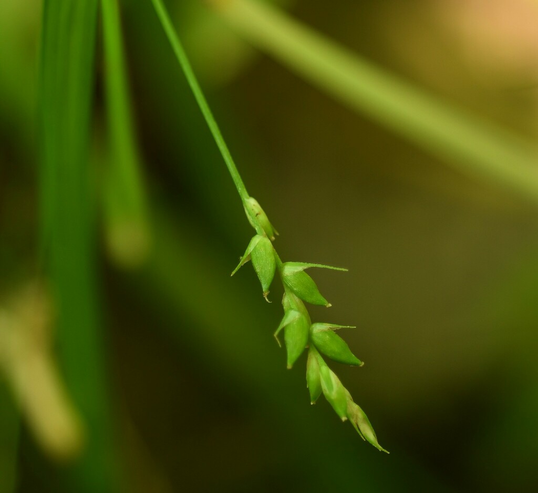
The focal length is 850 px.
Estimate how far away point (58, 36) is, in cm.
5.9
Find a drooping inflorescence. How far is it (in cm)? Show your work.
Position in the image: (303, 321)
Opposite edges: (245, 201), (382, 451)
Size in pixels = √((382 − 245)² + (451 − 201)²) = 285 px
True size ≈ 1.7 cm
Depth = focal length × true size / size in pixels = 850 × 1.7 / 285 = 5.1 cm
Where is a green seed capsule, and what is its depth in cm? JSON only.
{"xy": [260, 260], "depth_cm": 4.9}
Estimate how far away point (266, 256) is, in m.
0.049
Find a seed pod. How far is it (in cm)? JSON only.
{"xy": [304, 281], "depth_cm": 5.0}
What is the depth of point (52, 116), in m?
0.063
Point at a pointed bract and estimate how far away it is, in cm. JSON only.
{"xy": [306, 265], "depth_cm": 5.0}
